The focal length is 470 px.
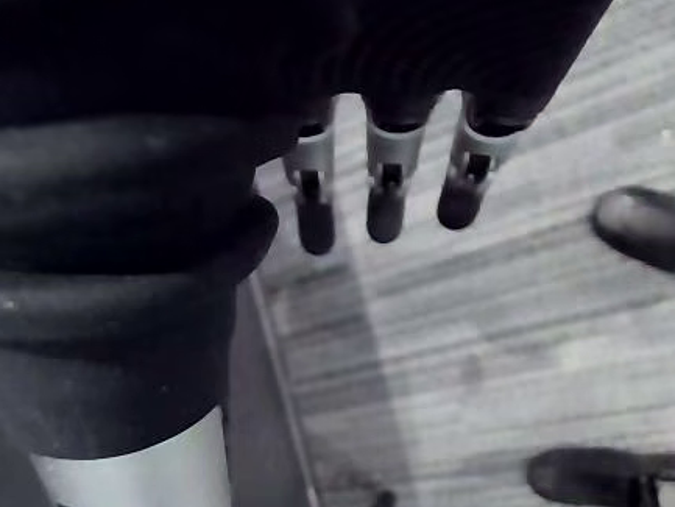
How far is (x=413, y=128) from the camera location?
0.131 metres

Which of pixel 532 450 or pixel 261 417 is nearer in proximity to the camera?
pixel 261 417

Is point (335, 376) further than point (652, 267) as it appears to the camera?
Yes

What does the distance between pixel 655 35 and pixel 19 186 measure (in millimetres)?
588

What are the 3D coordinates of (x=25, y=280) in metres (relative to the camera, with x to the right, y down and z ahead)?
(-0.030, 0.003, 0.048)

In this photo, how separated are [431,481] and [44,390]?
0.602m

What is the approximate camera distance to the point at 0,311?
0.047 meters

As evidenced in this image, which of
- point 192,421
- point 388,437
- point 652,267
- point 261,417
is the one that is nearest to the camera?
point 192,421

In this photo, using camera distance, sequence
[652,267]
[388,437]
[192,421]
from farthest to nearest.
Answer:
1. [388,437]
2. [652,267]
3. [192,421]

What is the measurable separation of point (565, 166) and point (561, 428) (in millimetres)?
291

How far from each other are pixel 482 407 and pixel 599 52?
1.323 feet

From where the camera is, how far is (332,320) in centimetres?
61.6

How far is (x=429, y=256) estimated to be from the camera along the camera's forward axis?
0.562 meters

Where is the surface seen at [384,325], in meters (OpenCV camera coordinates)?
(0.060, 0.090, 0.588)

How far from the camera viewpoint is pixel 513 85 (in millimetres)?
87

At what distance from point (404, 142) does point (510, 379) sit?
0.463 meters

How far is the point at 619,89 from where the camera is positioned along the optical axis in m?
0.483

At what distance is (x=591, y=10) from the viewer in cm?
7.1

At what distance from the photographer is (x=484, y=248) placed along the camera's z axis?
1.761ft

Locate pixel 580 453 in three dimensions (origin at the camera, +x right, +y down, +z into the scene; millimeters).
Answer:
(274, 223, 497)

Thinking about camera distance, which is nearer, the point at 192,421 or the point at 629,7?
the point at 192,421

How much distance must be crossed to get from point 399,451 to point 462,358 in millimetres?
152

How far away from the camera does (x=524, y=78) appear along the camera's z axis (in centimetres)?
8.6
